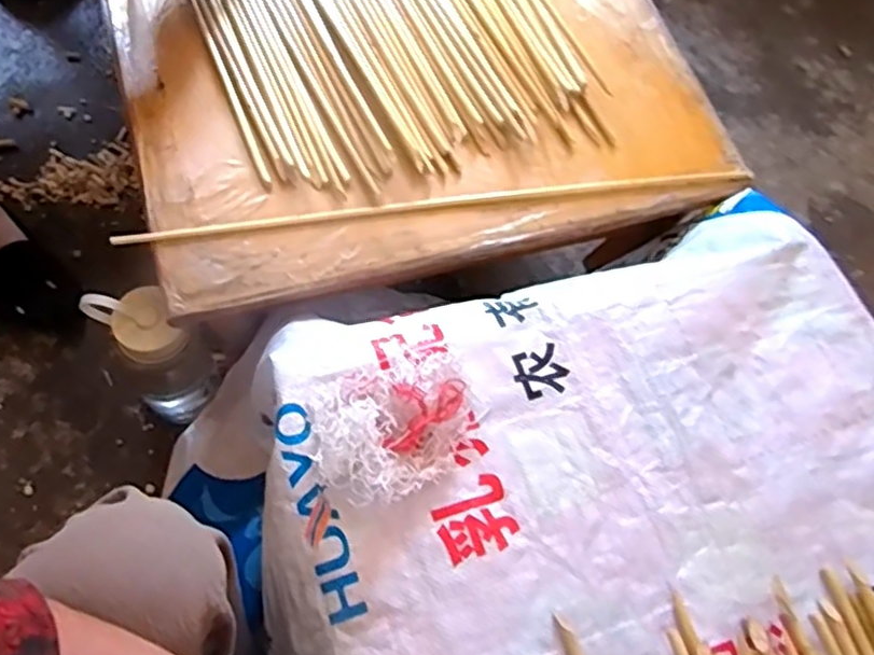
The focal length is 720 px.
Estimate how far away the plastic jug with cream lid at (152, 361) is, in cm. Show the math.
Edges: (92, 292), (183, 424)
Real span ≈ 15.8 cm
Span in the image = √((183 - 92)² + (424 - 292)²) = 160 px
Depth = focal length · real span / span in the image = 720 · 15.8 / 160 = 71.1 cm
